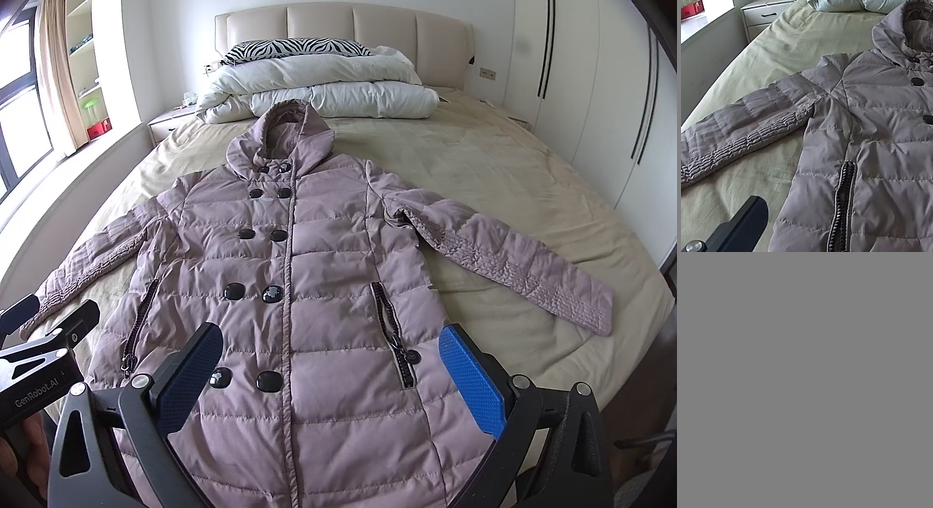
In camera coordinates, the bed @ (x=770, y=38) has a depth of 76.9 centimetres.
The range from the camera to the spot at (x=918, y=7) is 58.0 centimetres.
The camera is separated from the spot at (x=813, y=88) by 44.2 centimetres.
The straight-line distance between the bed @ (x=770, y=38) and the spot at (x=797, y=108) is 45.6 centimetres.
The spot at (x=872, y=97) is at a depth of 39.4 centimetres.
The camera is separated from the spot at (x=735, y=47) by 170.7 centimetres.
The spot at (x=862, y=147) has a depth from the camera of 30.9 centimetres.
